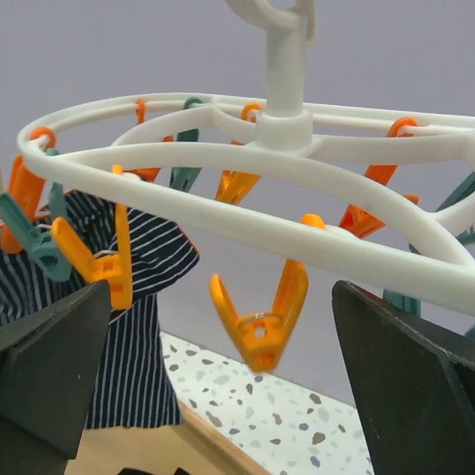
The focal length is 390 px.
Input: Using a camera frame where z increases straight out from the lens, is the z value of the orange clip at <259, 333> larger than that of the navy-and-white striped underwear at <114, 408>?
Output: no
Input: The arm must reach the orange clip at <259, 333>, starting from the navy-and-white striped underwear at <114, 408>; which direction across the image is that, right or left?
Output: right
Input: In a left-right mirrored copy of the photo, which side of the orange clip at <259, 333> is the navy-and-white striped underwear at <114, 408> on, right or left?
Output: right
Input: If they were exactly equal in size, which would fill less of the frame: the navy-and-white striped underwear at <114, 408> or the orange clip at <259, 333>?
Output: the navy-and-white striped underwear
